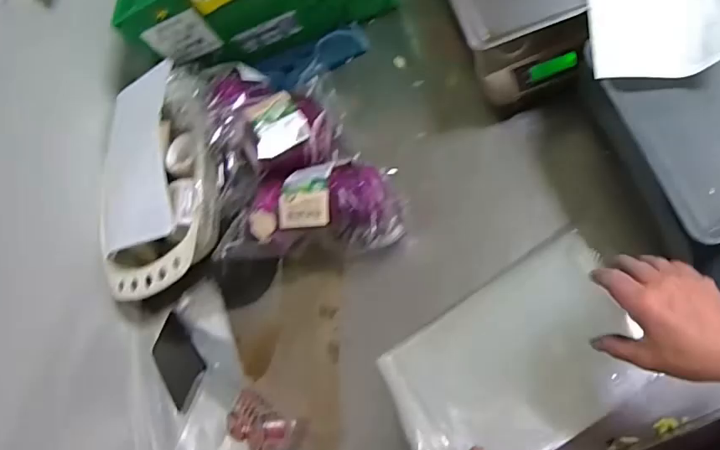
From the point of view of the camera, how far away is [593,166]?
0.53 meters

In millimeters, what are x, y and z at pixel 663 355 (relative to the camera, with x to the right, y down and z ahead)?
(198, 96, 301)

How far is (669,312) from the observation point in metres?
0.30

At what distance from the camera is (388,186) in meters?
0.61

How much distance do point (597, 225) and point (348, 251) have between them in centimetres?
27.1

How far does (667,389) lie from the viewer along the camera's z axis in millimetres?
426

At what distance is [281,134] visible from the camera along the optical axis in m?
0.59

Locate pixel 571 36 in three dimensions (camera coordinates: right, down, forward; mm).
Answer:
(228, -211, 515)

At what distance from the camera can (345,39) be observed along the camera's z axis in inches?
27.90

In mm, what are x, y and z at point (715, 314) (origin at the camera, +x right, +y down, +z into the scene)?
(231, 68, 284)

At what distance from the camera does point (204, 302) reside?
0.69m

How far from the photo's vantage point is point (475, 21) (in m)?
0.52

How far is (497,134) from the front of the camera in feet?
1.93
